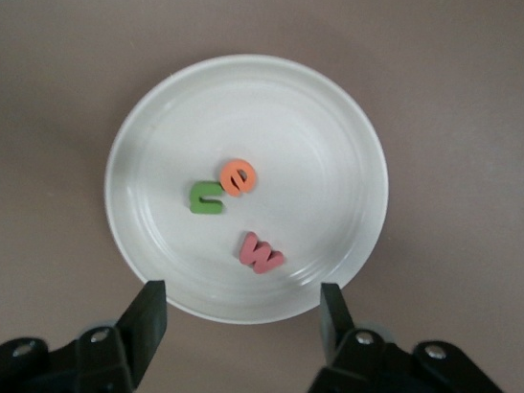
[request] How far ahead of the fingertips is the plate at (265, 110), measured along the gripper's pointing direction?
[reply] 11.3 cm
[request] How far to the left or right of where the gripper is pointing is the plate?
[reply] 0.9 cm right
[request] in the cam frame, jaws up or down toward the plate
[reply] up
